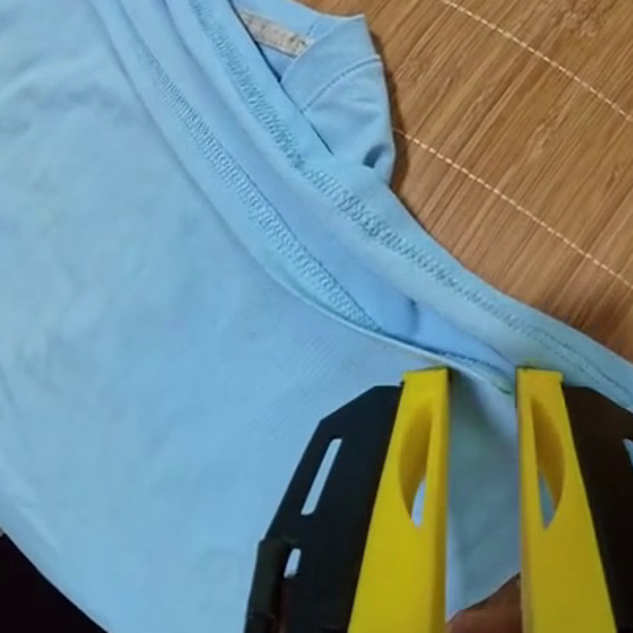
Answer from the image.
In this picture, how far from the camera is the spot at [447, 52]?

183 millimetres.

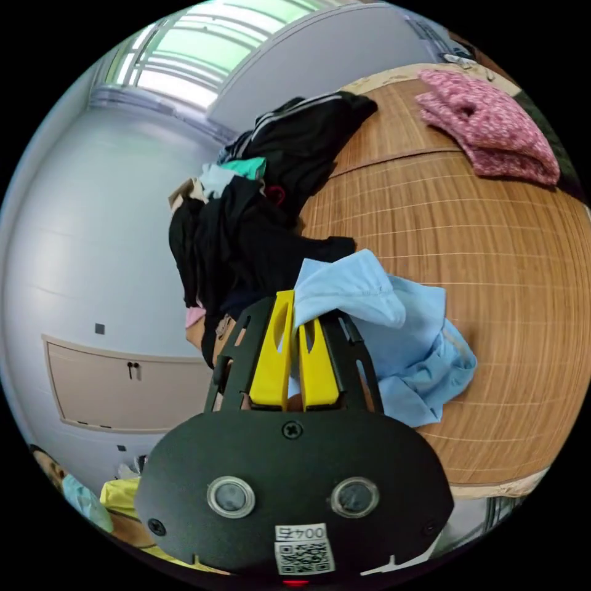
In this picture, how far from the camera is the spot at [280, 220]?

506 millimetres.

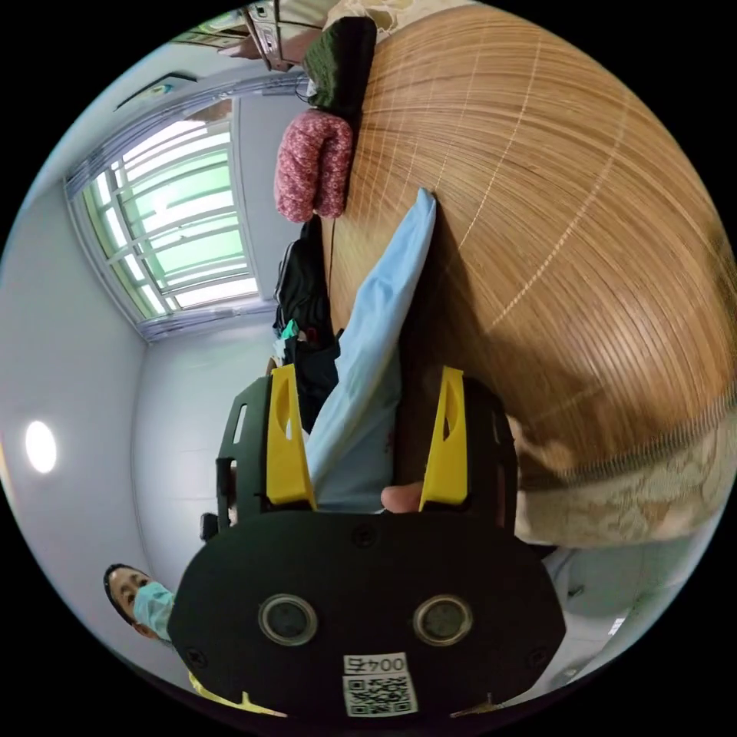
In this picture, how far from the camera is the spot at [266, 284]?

2712 millimetres.

